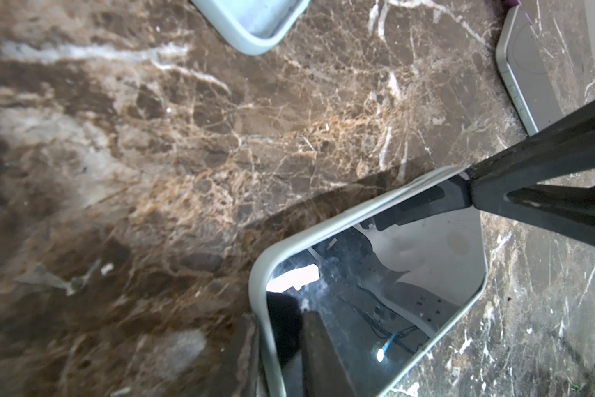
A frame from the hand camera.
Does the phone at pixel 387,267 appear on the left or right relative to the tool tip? right
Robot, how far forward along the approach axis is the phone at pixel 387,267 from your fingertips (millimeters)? 34 millimetres
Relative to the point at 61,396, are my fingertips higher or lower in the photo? higher
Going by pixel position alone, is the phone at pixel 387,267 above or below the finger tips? above
